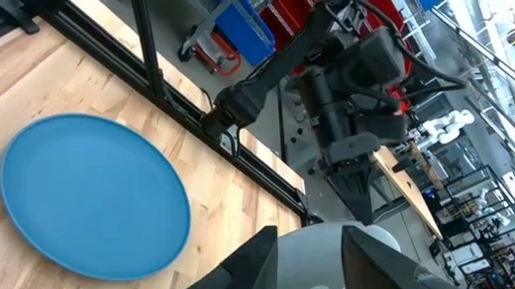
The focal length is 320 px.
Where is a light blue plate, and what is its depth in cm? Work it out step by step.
Pixel: (93, 192)
Edge pixels: (25, 128), (164, 266)
Size in the image = √((164 - 25)² + (266 - 128)²) = 196 px
Physical size ≈ 25.9 cm
Distance from the camera = focal length × physical size / size in the image = 320 × 25.9 / 196 = 42.3 cm
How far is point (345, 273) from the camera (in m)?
0.10
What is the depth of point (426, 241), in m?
5.40
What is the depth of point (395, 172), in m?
2.84
